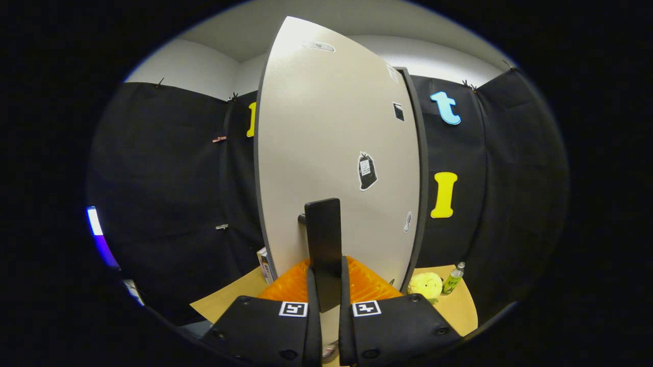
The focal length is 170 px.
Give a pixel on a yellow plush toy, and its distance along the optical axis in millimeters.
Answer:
[426,285], 415 millimeters

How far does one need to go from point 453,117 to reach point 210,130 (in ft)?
5.232

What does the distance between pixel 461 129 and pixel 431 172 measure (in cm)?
39.5

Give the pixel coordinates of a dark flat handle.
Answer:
(322, 239)

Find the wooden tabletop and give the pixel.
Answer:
(459,306)

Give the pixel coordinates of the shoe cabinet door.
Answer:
[326,142]

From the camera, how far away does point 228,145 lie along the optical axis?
991mm

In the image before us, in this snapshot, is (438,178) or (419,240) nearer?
(419,240)

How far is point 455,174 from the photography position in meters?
0.771

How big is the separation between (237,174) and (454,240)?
1522 mm

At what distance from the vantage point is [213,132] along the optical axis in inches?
35.87

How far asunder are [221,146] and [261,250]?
88.5cm

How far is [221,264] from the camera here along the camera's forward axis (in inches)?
34.64

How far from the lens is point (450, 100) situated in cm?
68.6

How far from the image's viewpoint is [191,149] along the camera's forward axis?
758 mm

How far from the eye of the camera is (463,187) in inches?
30.19

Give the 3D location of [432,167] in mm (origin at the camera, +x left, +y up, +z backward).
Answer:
(-568, 146, -803)

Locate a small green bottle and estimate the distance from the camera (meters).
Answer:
(453,280), 0.423 meters

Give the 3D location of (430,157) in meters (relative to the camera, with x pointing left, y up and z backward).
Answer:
(-0.558, 0.207, -0.796)

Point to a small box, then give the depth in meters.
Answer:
(265, 265), 0.620 meters

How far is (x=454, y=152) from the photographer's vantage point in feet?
2.465

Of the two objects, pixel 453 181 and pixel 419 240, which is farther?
pixel 453 181
